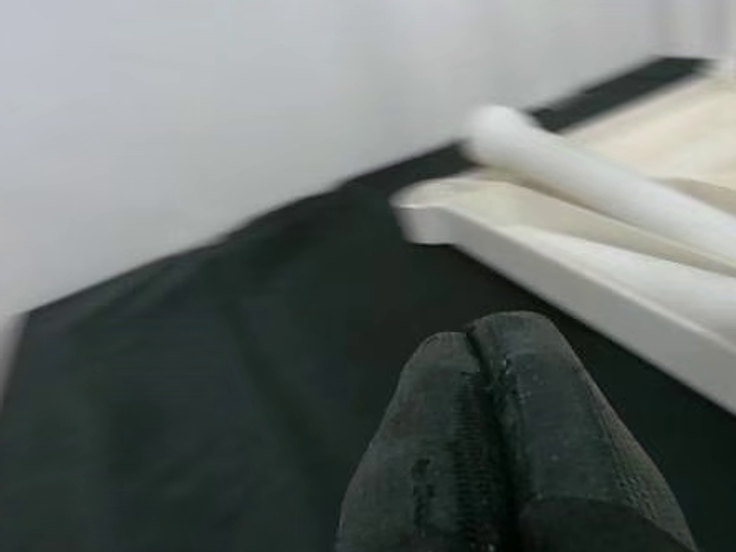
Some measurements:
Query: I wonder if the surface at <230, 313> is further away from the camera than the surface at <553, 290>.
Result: Yes
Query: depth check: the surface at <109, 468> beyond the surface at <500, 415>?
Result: Yes
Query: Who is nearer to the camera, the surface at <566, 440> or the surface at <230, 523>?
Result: The surface at <566, 440>
